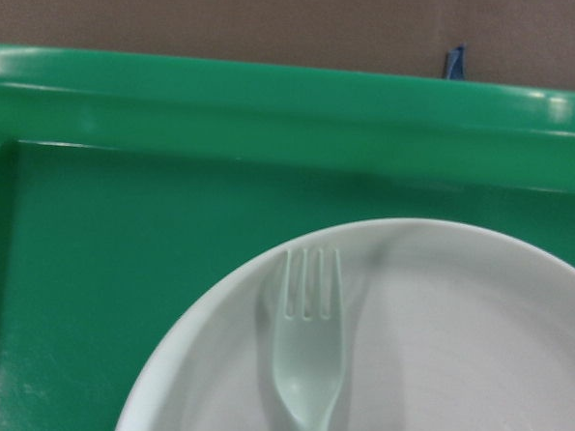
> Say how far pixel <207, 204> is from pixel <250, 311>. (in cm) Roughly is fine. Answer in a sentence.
The Euclidean distance from pixel <207, 204> to pixel <250, 311> measures 4 cm.
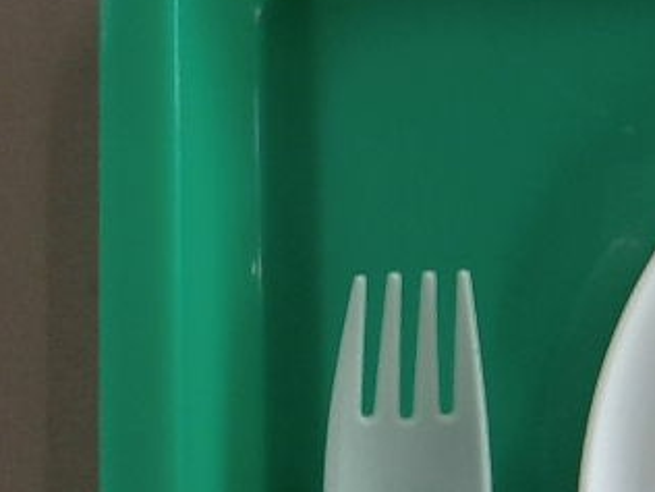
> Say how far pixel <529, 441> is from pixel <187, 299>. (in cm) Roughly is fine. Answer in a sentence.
The Euclidean distance from pixel <529, 441> to pixel <187, 299> measures 7 cm.
